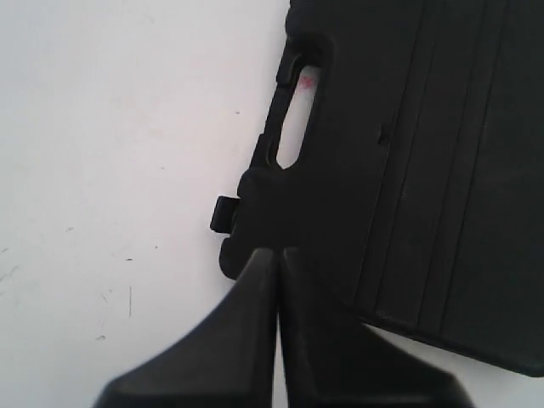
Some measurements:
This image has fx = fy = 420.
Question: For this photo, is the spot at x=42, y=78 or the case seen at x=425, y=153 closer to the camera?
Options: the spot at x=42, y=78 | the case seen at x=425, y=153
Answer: the case seen at x=425, y=153

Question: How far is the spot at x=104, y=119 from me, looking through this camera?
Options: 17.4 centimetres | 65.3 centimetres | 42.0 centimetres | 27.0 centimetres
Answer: 42.0 centimetres

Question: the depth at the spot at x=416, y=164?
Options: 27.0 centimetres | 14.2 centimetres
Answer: 27.0 centimetres

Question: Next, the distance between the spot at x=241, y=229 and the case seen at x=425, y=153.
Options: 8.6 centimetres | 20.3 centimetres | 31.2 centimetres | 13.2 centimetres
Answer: 13.2 centimetres

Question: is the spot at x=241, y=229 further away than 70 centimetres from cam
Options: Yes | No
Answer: No

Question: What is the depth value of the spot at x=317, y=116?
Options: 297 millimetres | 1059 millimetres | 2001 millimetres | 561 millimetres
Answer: 297 millimetres

